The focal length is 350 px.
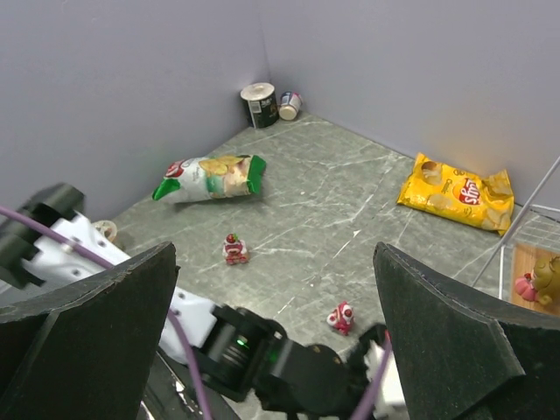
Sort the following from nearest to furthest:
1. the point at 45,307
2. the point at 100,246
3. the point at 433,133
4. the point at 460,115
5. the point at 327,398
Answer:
the point at 45,307 → the point at 327,398 → the point at 100,246 → the point at 460,115 → the point at 433,133

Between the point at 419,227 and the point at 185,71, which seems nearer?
the point at 419,227

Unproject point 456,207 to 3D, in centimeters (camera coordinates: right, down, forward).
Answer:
(36.9, -0.1, 74.3)

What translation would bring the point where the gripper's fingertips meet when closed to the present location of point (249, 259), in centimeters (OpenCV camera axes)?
(-7.5, 9.3, 60.2)

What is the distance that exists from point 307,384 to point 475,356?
260 mm

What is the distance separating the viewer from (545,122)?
64.0 centimetres

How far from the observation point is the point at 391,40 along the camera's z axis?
0.75 meters

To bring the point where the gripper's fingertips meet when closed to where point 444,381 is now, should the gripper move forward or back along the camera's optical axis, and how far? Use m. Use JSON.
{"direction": "back", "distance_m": 0.067}

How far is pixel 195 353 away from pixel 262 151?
0.73m

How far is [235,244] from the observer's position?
71.7cm

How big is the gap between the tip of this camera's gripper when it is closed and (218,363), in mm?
238

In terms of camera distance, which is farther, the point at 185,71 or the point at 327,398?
the point at 185,71

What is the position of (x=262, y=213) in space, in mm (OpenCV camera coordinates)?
(-59, 14, 834)

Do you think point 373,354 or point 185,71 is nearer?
point 373,354

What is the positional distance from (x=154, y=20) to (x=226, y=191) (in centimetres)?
41.3

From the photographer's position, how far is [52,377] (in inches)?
2.81

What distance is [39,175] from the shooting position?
74.0 centimetres

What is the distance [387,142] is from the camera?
0.94 metres

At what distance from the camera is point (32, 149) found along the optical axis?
70.7cm

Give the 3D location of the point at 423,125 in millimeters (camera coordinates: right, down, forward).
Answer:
(332, -201, 831)

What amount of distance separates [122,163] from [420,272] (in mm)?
899

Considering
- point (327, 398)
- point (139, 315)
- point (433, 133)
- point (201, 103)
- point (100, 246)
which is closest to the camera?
point (139, 315)

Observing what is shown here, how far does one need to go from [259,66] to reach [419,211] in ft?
2.10

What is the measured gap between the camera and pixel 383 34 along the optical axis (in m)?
0.75

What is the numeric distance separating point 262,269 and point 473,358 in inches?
26.54

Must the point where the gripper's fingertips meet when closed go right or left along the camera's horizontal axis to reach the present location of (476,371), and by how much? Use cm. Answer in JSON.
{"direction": "right", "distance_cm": 4.4}

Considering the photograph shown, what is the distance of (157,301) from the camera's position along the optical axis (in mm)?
127
